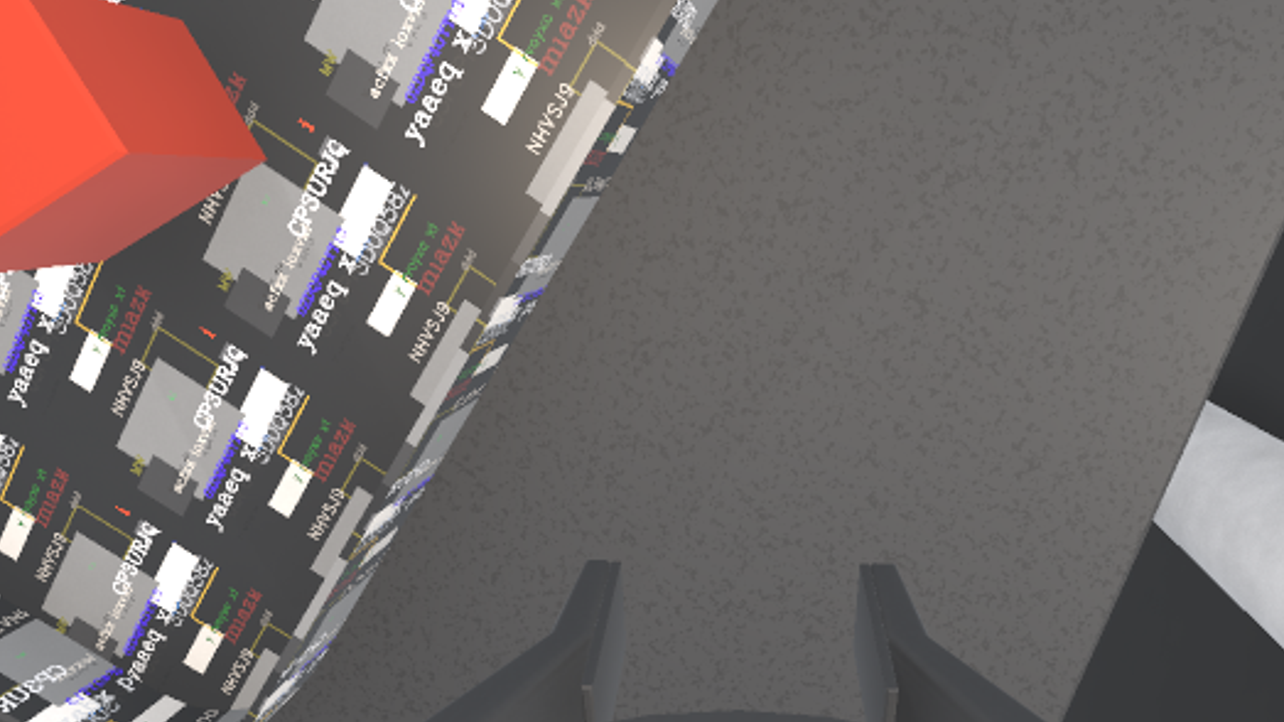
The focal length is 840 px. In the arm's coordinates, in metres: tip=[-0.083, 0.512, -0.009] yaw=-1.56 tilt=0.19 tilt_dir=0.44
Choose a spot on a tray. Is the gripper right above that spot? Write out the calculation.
Tray: at (322, 268)
Going straight down, the gripper lands at: (766, 452)
Gap right in the picture ~ -0.105 m
Gap up in the picture ~ 0.043 m
Picture right, in the arm's axes = (cos(yaw), sin(yaw)) = (cos(-1.56), sin(-1.56)) = (0.011, -1.000)
Picture up, in the arm's axes = (-sin(yaw), cos(yaw)) = (1.000, 0.011)
Move = gap right * picture right + gap up * picture up = -0.105 * (0.011, -1.000) + 0.043 * (1.000, 0.011) = (0.042, 0.105) m
New position = tip + move = (-0.083, 0.512) + (0.042, 0.105) = (-0.041, 0.617) m
Distance to move = sqrt(0.042**2 + 0.105**2) = 0.113 m
Lined up (within 0.02 m)? 0.113 >= 0.02, so no
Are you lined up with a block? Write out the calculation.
Block: at (79, 128)
Going straight down, the gripper lands at: (766, 452)
Gap right in the picture ~ -0.121 m
Gap up in the picture ~ 0.071 m
Picture right, in the arm's axes = (cos(yaw), sin(yaw)) = (cos(-1.56), sin(-1.56)) = (0.011, -1.000)
Picture up, in the arm's axes = (-sin(yaw), cos(yaw)) = (1.000, 0.011)
Move = gap right * picture right + gap up * picture up = -0.121 * (0.011, -1.000) + 0.071 * (1.000, 0.011) = (0.070, 0.122) m
New position = tip + move = (-0.083, 0.512) + (0.070, 0.122) = (-0.013, 0.634) m
Distance to move = sqrt(0.070**2 + 0.122**2) = 0.141 m
Lined up (within 0.02 m)? 0.141 >= 0.02, so no
